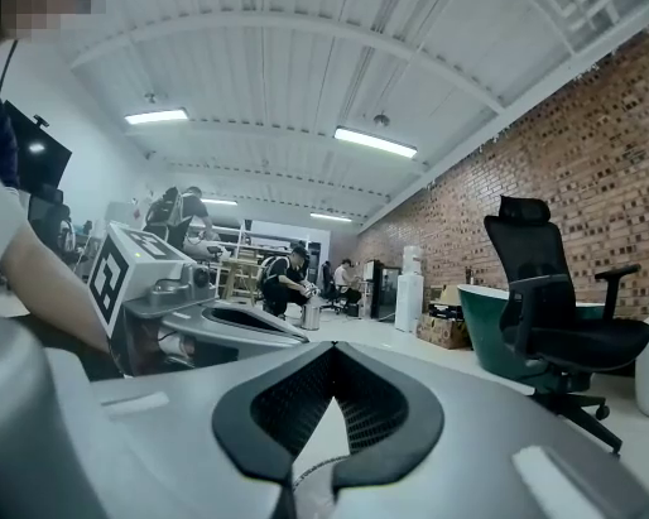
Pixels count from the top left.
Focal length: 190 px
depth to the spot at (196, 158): 11 feet
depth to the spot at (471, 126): 6 feet
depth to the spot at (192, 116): 8 feet
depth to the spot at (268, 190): 16 feet
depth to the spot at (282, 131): 9 feet
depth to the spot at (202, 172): 12 feet
